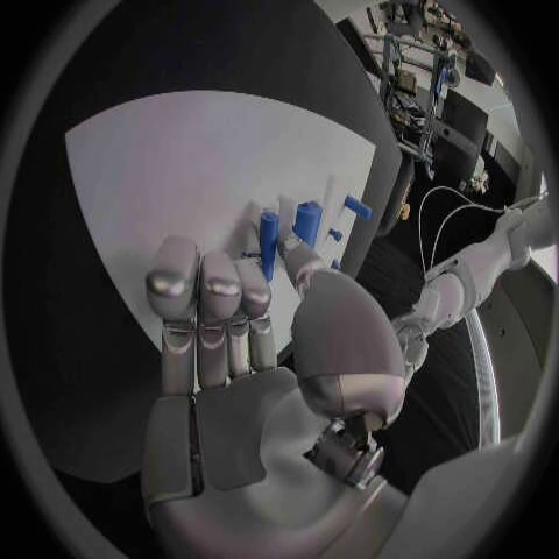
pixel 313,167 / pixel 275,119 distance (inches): 2.7
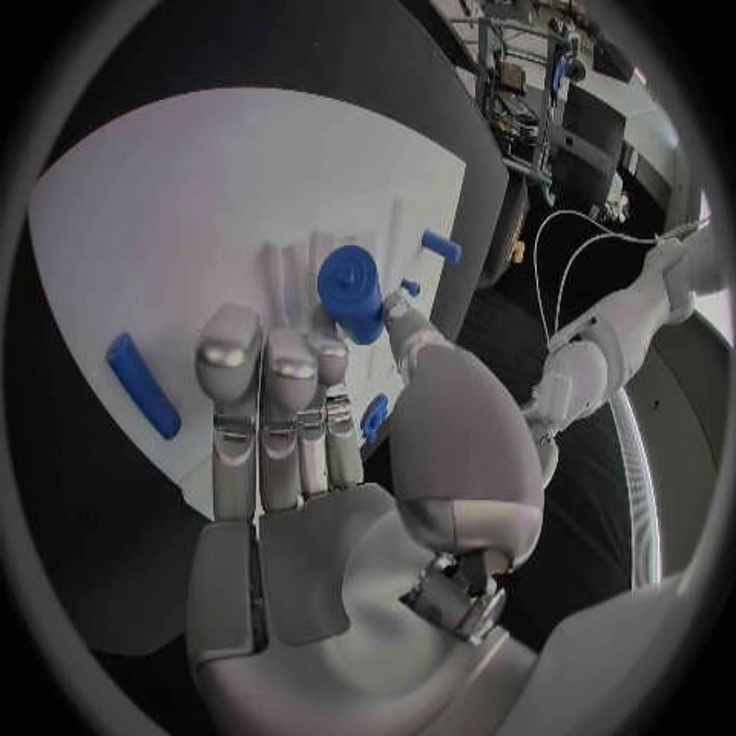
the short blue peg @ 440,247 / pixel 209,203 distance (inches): 7.6
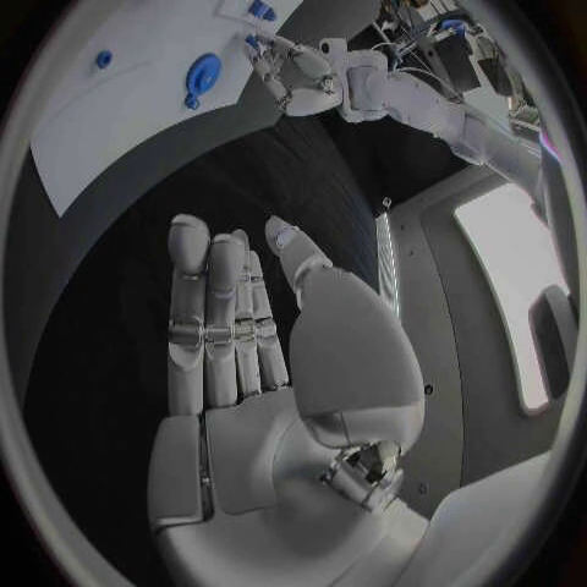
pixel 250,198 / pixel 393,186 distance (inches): 107.4
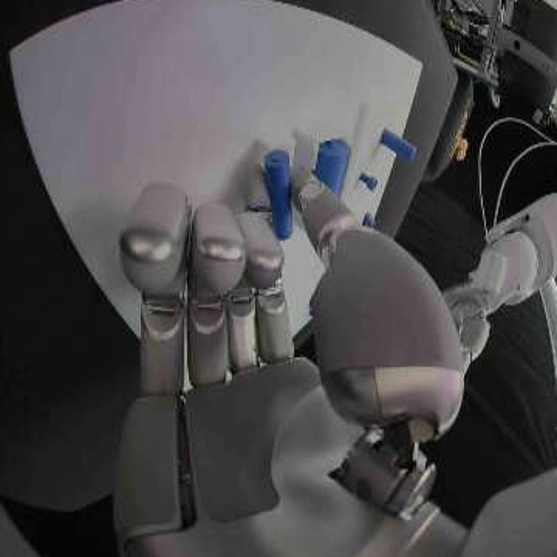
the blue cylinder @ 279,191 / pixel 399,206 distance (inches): 21.6
